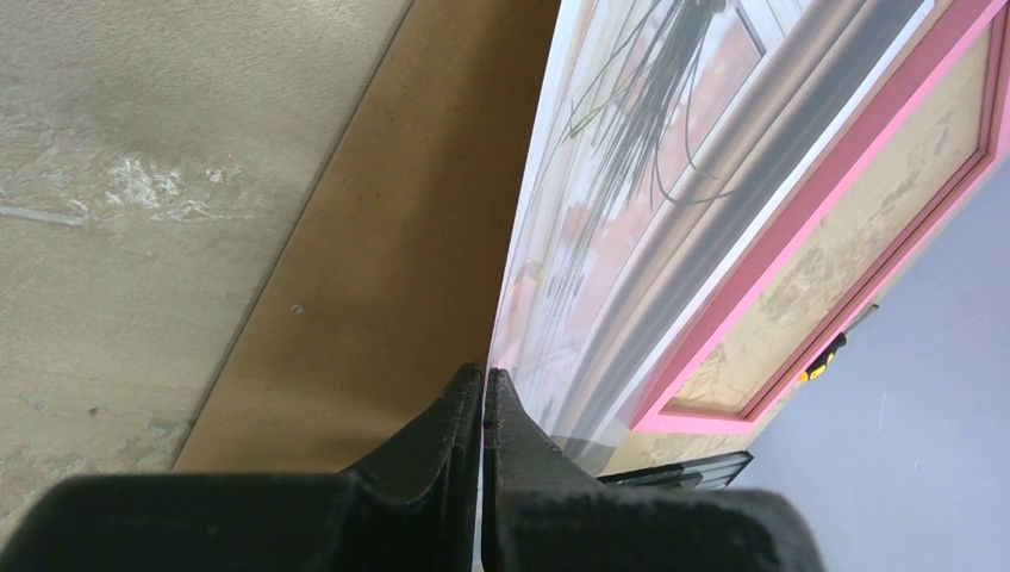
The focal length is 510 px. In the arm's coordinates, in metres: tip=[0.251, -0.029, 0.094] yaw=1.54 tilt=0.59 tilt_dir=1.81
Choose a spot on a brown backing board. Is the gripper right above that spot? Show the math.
Brown backing board: at (380, 238)
Going straight down, the gripper lands at: (381, 242)
Gap right in the image ≈ 0.000 m
Gap up in the image ≈ 0.002 m
Image right, in the arm's axes = (cos(yaw), sin(yaw)) = (cos(1.54), sin(1.54)) = (0.031, 1.000)
Image up, in the arm's axes = (-sin(yaw), cos(yaw)) = (-1.000, 0.031)
Move = gap right × image right + gap up × image up = 0.000 × (0.031, 1.000) + 0.002 × (-1.000, 0.031) = (-0.002, 0.000) m
New position = tip + move = (0.251, -0.029) + (-0.002, 0.000) = (0.249, -0.029) m
Length of the move = √((-0.002)² + 0.000²) = 0.002 m
Lined up (within 0.02 m)? 0.002 < 0.02, so yes
